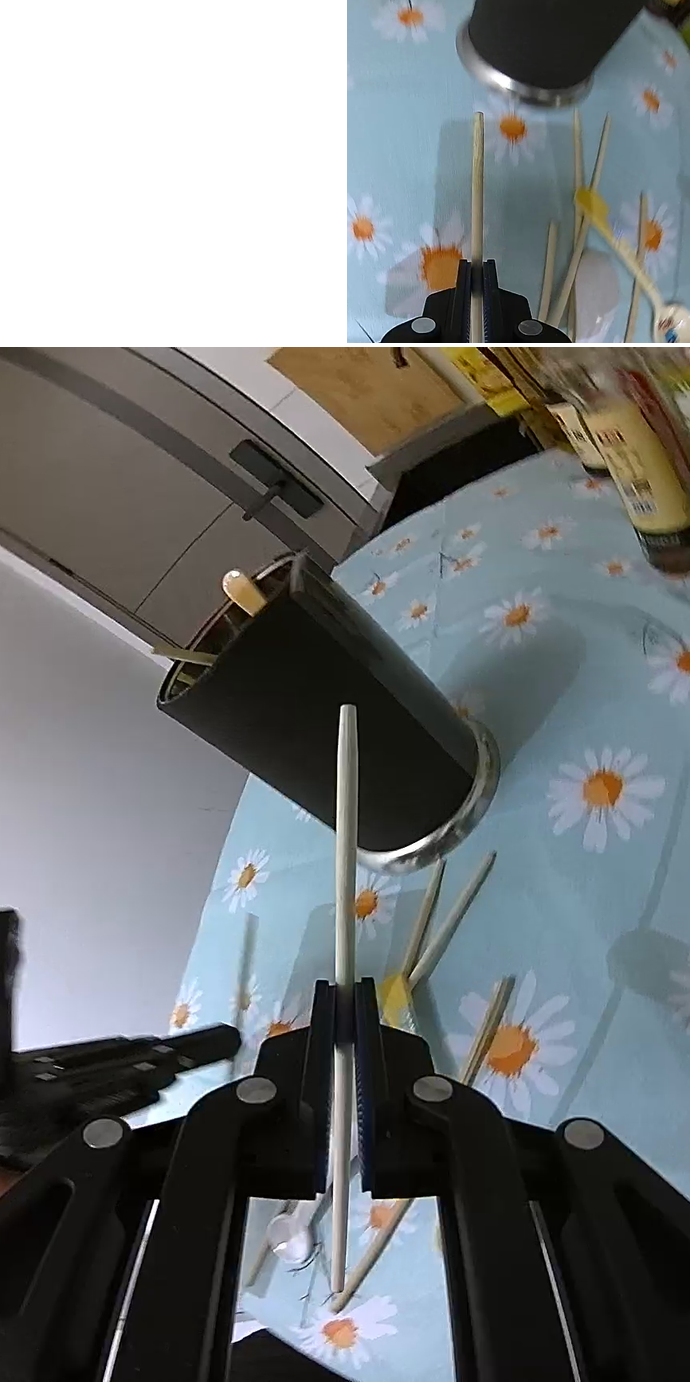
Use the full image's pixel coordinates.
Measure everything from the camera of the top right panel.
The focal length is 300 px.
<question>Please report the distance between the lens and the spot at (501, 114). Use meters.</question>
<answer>0.205 meters</answer>
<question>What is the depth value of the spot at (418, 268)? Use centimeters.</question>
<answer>15.2 centimeters</answer>
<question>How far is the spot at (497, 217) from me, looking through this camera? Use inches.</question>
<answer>7.0 inches</answer>
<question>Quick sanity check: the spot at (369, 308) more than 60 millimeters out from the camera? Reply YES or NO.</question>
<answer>YES</answer>
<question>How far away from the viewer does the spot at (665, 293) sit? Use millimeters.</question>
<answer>198 millimeters</answer>
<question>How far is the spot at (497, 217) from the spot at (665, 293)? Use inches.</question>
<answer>5.8 inches</answer>
